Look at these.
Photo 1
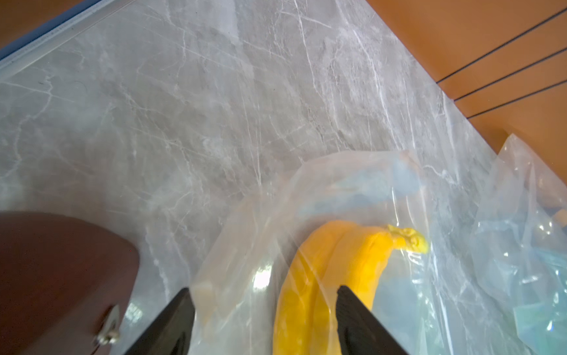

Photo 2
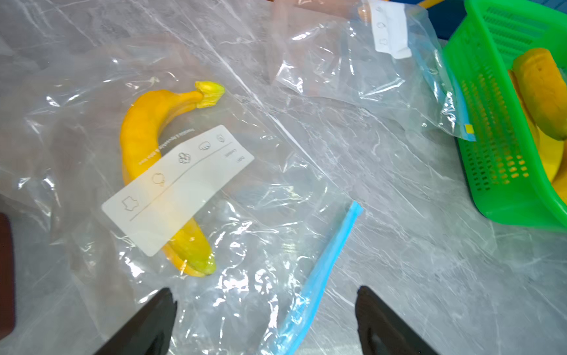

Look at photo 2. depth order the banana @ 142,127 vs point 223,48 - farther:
Point 223,48
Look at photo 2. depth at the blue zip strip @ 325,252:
26 centimeters
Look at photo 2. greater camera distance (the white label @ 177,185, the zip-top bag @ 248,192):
The zip-top bag
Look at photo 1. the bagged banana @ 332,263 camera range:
16 centimeters
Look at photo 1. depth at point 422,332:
23 centimeters
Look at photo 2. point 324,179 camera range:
30 centimeters
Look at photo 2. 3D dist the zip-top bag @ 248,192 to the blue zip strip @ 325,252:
11 centimeters
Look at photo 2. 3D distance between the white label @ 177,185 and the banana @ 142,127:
7 centimeters
